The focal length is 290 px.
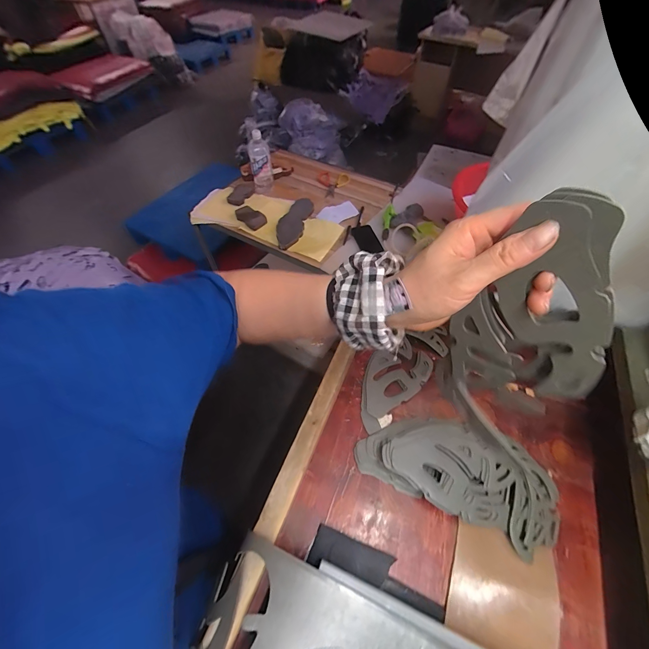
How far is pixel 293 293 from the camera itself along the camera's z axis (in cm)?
27.7

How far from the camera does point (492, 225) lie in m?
0.197

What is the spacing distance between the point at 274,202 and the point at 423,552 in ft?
3.713

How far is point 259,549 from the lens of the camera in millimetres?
371

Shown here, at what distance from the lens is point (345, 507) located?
422mm

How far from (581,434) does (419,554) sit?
329mm

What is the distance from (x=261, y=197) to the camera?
114.6cm

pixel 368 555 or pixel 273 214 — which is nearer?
pixel 368 555

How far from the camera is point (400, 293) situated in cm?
21.2

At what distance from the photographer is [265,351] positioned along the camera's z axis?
4.449 feet

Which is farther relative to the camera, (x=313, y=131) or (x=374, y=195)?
(x=313, y=131)

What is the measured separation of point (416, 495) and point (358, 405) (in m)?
0.155

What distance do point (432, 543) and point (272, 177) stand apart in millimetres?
1248

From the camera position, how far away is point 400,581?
14.76 inches

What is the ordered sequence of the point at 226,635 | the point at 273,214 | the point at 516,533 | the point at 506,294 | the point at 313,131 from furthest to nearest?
the point at 313,131, the point at 273,214, the point at 516,533, the point at 226,635, the point at 506,294

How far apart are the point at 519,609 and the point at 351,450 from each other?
266 mm

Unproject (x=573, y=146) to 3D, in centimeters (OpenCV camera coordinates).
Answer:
(22.6, -16.2, 26.5)

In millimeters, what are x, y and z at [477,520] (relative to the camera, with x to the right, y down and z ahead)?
(196, 252, 375)

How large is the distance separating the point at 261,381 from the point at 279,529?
38.61 inches

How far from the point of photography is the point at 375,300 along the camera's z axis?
0.221 meters

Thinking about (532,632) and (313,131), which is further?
(313,131)

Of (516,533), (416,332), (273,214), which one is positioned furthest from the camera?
(273,214)

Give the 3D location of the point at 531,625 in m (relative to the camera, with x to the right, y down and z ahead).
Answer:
(0.244, 0.355, 0.344)
